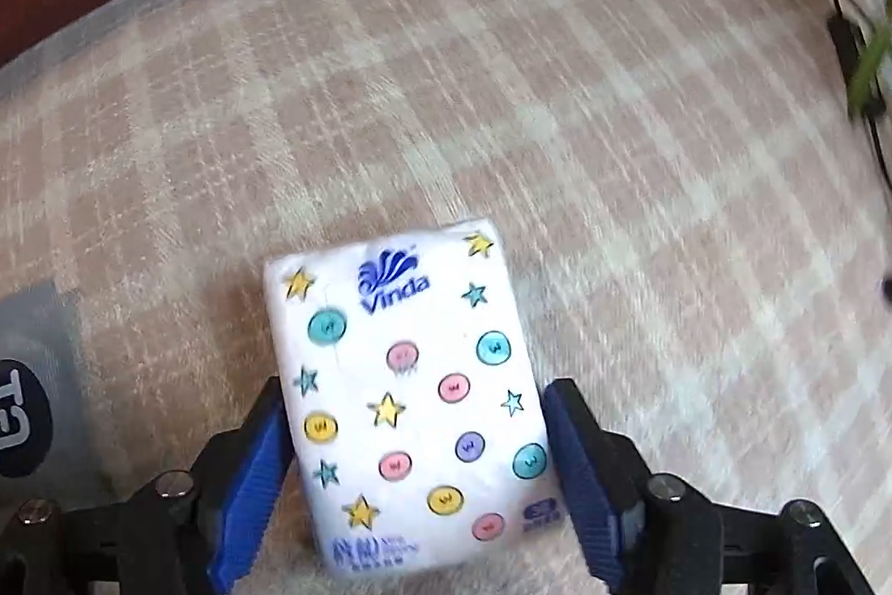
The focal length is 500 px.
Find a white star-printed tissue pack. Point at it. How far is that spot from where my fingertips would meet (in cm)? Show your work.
Where the fingertips would meet: pixel (421, 395), depth ≈ 12.9 cm
White star-printed tissue pack: pixel (409, 388), depth ≈ 9.9 cm
Ahead = object depth − fingertip depth = 9.9 − 12.9 = -3.0 cm
Right of the fingertips ≈ -0.3 cm
Down from the fingertips ≈ -1.0 cm
Total distance = √(ahead² + right² + down²) = √((-3.0)² + (-0.3)² + (-1.0)²) = 3.2 cm
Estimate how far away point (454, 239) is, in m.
0.109
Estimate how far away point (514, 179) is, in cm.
14.6
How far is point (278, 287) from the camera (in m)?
0.105
